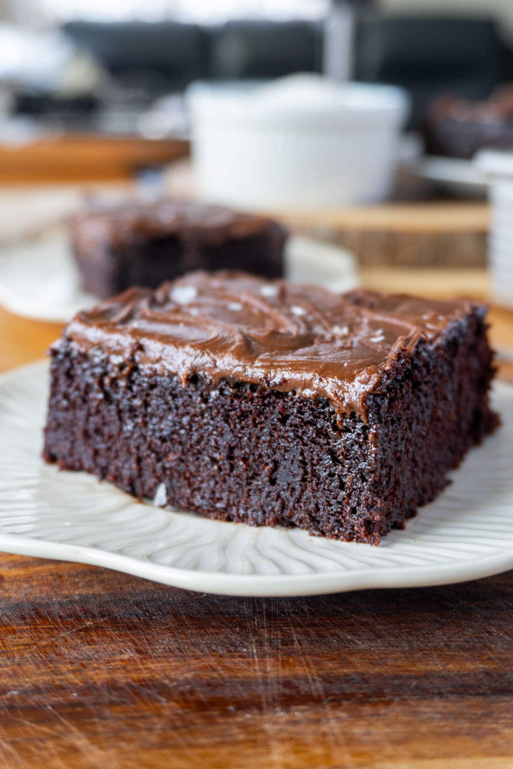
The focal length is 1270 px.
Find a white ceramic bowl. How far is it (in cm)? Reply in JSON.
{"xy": [294, 142], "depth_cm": 48.0}
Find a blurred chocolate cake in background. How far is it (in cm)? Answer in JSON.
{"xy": [170, 243], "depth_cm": 40.9}
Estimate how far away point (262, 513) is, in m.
0.291
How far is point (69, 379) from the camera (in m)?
0.310
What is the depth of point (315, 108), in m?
0.474
